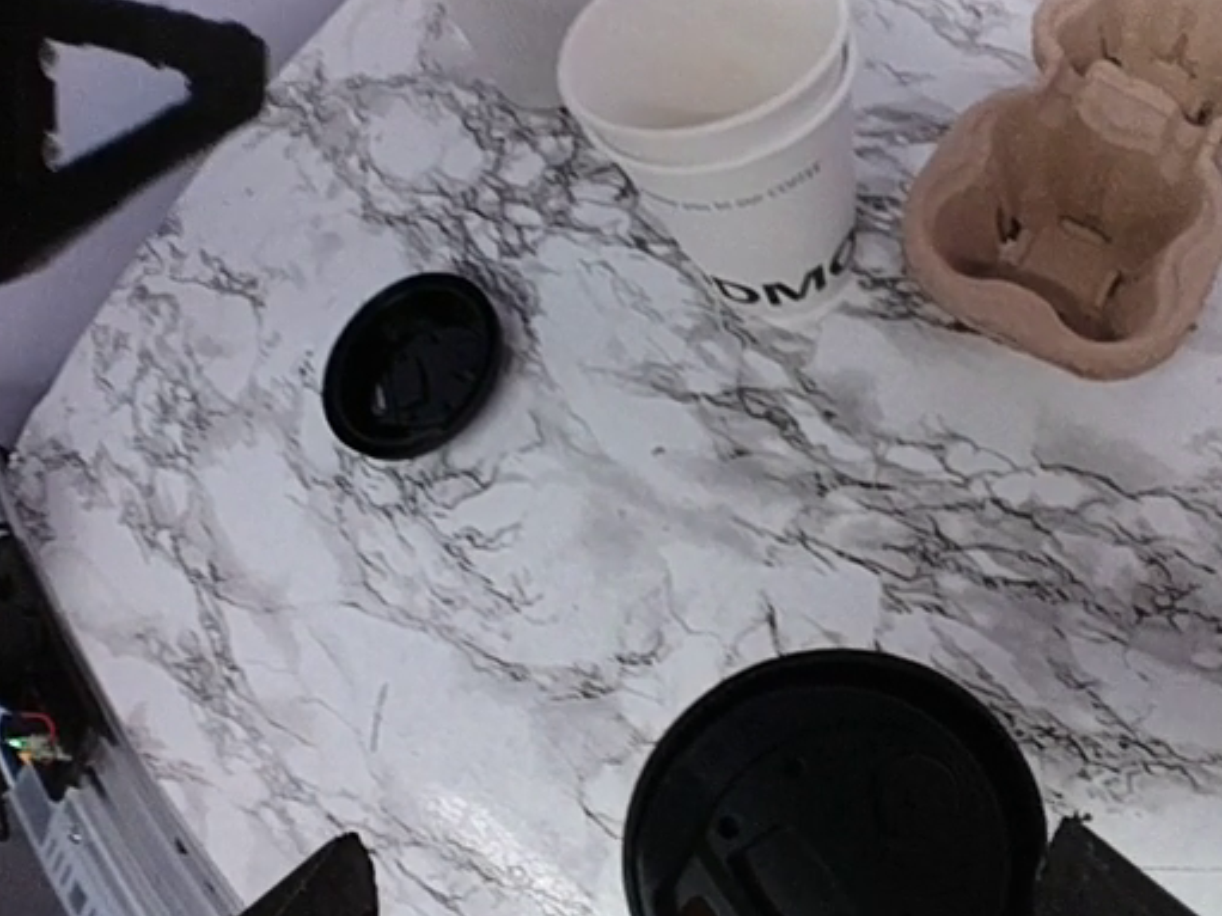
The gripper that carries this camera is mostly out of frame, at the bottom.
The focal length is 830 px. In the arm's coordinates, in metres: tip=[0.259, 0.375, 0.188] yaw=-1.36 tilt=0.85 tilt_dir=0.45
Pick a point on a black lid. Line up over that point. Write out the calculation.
Black lid: at (414, 364)
Where the gripper would land: (786, 848)
Gap right in the picture ≈ -0.179 m
Gap up in the picture ≈ 0.191 m
Picture right, in the arm's axes = (cos(yaw), sin(yaw)) = (cos(-1.36), sin(-1.36)) = (0.209, -0.978)
Picture up, in the arm's axes = (-sin(yaw), cos(yaw)) = (0.978, 0.209)
Move = gap right × picture right + gap up × picture up = -0.179 × (0.209, -0.978) + 0.191 × (0.978, 0.209) = (0.149, 0.215) m
Goal = tip + move = (0.259, 0.375) + (0.149, 0.215) = (0.408, 0.590) m
Distance to move = √(0.149² + 0.215²) = 0.262 m
Lined up before the move (within 0.02 m)? 0.262 ≥ 0.02, so no
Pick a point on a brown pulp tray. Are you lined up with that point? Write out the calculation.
Brown pulp tray: at (1067, 214)
Where the gripper would land: (786, 848)
Gap right in the picture ≈ 0.105 m
Gap up in the picture ≈ 0.210 m
Picture right, in the arm's axes = (cos(yaw), sin(yaw)) = (cos(-1.36), sin(-1.36)) = (0.209, -0.978)
Picture up, in the arm's axes = (-sin(yaw), cos(yaw)) = (0.978, 0.209)
Move = gap right × picture right + gap up × picture up = 0.105 × (0.209, -0.978) + 0.210 × (0.978, 0.209) = (0.227, -0.059) m
Goal = tip + move = (0.259, 0.375) + (0.227, -0.059) = (0.486, 0.316) m
Distance to move = √(0.227² + (-0.059)²) = 0.235 m
Lined up (within 0.02 m)? 0.235 ≥ 0.02, so no
